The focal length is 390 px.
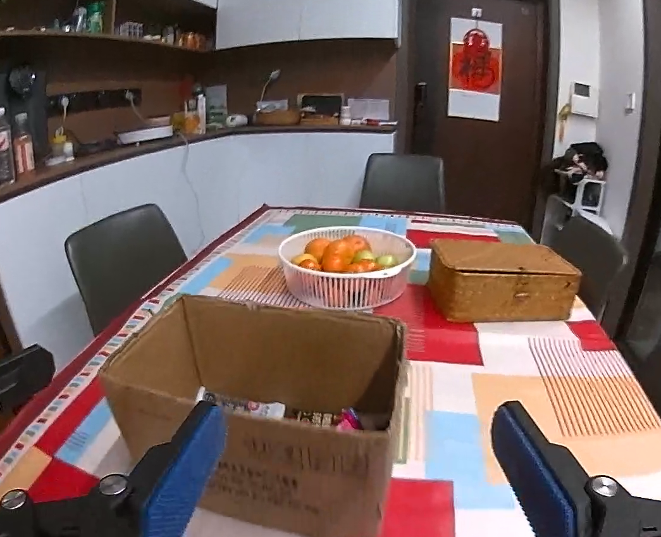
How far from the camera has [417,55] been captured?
215.8cm

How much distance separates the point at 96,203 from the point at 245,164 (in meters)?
1.123

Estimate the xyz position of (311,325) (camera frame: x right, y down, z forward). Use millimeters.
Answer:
(-18, 53, 362)

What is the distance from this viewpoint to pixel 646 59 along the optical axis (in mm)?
1201

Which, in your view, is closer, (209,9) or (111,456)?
(111,456)

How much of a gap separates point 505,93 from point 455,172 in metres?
0.637

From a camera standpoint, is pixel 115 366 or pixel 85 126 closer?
pixel 115 366

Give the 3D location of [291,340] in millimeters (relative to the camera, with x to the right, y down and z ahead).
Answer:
(-38, 69, 373)

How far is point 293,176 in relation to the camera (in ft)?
6.969

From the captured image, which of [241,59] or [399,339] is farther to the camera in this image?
[241,59]

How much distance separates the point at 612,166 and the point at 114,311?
7.753 ft

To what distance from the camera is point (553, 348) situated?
1.753 feet

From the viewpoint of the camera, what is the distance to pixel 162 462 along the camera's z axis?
81mm

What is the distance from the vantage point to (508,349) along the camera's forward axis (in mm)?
538

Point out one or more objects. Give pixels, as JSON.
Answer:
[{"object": "snacks", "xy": [290, 413]}]

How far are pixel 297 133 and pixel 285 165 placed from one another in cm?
19.3

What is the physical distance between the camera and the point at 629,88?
1434 millimetres

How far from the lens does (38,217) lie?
88.7 centimetres
